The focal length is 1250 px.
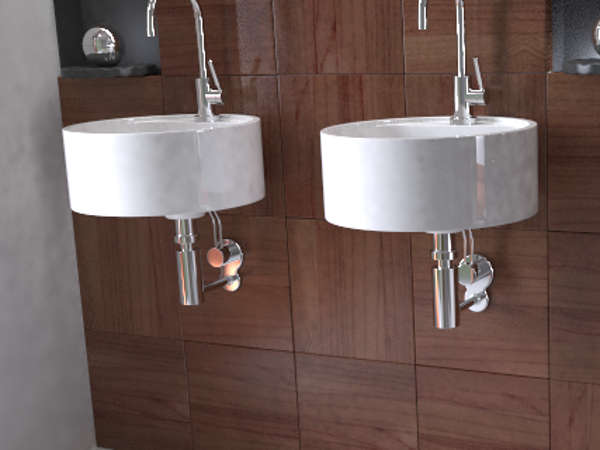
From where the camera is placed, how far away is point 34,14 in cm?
306

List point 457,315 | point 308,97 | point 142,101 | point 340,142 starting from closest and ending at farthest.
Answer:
point 340,142 < point 457,315 < point 308,97 < point 142,101

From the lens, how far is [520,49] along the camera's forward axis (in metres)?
2.49

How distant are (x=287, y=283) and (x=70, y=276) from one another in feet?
2.05

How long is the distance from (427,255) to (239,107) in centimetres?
56

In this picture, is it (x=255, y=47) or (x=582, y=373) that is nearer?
(x=582, y=373)

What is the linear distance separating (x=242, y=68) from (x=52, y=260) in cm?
71

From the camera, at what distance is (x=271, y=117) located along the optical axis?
283 cm

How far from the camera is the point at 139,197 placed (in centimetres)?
255

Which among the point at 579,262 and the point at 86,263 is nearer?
the point at 579,262

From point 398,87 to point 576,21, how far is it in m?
0.39

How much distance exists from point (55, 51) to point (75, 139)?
1.94 feet

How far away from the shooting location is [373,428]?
2828 mm

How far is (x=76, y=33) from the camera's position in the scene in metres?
3.19

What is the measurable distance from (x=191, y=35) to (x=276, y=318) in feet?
2.20

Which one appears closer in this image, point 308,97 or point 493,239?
point 493,239

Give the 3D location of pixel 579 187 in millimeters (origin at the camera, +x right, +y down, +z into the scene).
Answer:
(560, -76, 2469)

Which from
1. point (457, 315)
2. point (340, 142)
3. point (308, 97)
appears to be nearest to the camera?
point (340, 142)

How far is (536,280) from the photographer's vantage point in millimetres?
2553

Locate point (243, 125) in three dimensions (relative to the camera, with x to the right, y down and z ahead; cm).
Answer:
(-11, -20, 262)

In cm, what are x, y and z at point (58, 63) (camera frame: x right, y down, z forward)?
(-58, -39, 313)

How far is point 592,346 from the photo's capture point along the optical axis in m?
2.51

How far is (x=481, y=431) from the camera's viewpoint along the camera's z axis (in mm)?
2682
